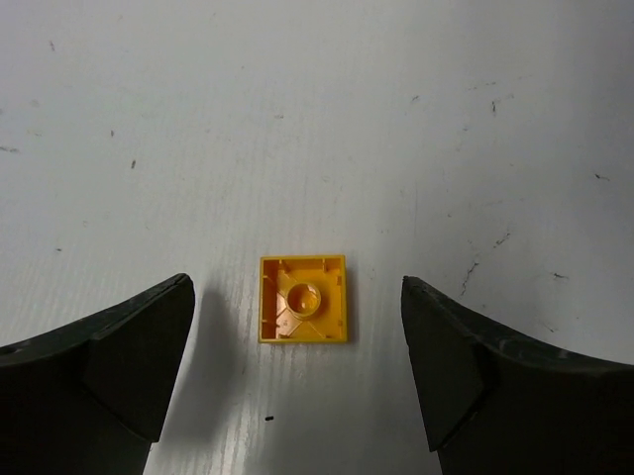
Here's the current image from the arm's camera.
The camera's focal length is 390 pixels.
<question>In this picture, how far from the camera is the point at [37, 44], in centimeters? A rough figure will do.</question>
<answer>21 cm or so.</answer>
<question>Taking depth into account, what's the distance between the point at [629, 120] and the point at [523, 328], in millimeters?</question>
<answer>Best guess: 111 mm.</answer>
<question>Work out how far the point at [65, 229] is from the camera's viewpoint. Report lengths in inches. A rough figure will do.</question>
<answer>Its depth is about 7 in.</answer>
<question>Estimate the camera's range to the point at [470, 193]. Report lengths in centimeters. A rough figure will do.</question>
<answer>17 cm, roughly.</answer>
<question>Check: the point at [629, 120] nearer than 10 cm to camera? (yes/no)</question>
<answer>No.</answer>
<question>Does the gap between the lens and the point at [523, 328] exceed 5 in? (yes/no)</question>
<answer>Yes.</answer>
